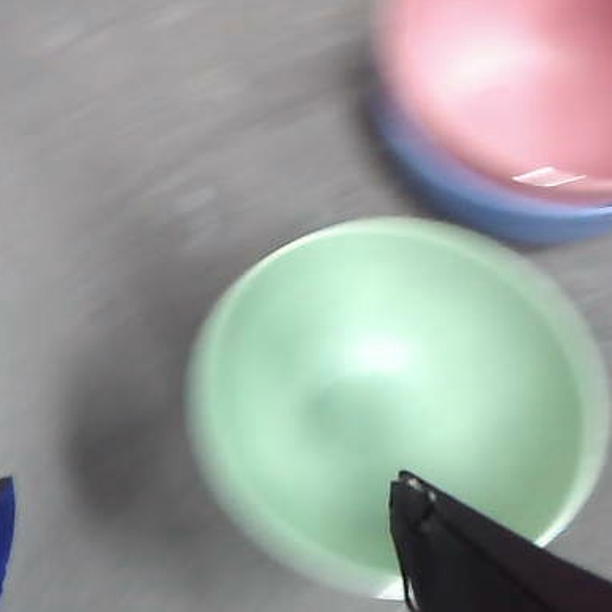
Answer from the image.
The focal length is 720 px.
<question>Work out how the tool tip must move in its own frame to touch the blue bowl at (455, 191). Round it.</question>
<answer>The fingertips need to go 0.11 m right, 0.03 m up and 0.21 m forward.</answer>
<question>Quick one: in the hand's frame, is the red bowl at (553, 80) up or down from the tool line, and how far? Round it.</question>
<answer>Move 0.07 m up.</answer>
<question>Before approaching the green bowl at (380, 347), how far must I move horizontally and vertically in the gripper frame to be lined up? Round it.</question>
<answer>The in-plane displacement from the gripper axis to the green bowl at (380, 347) amounts to 0.09 m right and 0.05 m down.</answer>
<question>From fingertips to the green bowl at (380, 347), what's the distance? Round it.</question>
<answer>Around 0.23 m to the green bowl at (380, 347).</answer>
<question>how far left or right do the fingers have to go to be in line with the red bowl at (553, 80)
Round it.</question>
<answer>Roughly 0.18 m right for the red bowl at (553, 80).</answer>
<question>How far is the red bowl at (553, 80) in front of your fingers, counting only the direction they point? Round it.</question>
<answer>Estimated 0.29 m.</answer>
